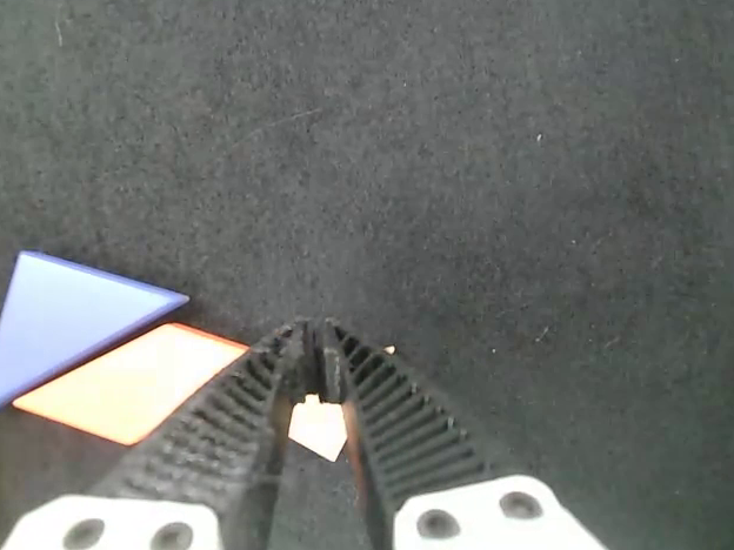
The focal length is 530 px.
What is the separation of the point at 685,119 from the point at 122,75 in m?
0.163

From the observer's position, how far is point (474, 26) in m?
0.154

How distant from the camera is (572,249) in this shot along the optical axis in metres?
0.154

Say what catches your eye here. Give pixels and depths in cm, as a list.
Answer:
- purple triangle (69, 322): 14.8 cm

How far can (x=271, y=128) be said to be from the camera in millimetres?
156

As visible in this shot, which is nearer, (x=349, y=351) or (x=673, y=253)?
(x=349, y=351)

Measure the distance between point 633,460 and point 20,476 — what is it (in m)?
0.177

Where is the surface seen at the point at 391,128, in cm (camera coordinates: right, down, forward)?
(0.7, -4.3, 15.5)

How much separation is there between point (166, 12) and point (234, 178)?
53mm

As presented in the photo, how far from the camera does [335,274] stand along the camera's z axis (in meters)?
0.155

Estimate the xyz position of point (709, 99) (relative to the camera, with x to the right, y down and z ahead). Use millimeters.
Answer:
(97, -50, 153)

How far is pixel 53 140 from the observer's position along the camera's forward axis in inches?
6.19

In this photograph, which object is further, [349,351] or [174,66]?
[174,66]

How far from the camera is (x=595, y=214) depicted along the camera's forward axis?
0.153 metres

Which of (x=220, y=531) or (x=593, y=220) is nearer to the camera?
(x=220, y=531)

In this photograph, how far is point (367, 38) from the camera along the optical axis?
0.508 feet

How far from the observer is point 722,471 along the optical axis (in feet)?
0.501

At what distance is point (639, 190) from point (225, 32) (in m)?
0.128
